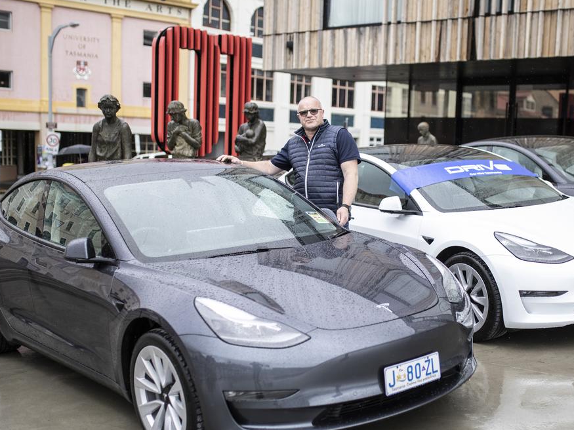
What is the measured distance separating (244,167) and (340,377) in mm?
2267

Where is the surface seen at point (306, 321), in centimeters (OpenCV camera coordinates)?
(9, 48, 322)

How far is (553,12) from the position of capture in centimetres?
1411

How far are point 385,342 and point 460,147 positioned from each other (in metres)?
4.26

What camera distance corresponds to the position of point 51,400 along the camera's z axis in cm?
433

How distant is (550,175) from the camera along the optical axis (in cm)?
788

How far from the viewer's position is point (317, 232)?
4.39 metres

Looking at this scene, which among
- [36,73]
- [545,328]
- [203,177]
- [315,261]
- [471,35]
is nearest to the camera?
[315,261]

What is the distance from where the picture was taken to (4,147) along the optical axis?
3580 cm

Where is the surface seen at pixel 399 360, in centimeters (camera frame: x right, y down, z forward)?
(51, 66, 321)

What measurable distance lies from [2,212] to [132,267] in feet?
6.48

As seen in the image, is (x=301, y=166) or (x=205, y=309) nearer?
(x=205, y=309)

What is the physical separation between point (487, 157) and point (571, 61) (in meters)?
9.76

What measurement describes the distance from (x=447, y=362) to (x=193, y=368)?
1.21 meters

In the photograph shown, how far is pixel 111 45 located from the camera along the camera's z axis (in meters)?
37.3

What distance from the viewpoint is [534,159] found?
803 cm

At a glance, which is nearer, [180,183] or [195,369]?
[195,369]

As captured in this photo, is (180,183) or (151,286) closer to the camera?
(151,286)

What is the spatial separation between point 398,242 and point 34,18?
1306 inches

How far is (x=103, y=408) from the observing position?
4.19 metres

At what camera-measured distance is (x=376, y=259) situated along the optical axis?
398 cm

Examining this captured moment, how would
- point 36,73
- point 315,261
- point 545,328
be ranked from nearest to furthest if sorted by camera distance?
1. point 315,261
2. point 545,328
3. point 36,73

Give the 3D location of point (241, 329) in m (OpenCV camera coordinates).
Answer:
(-0.20, 0.50, 3.17)
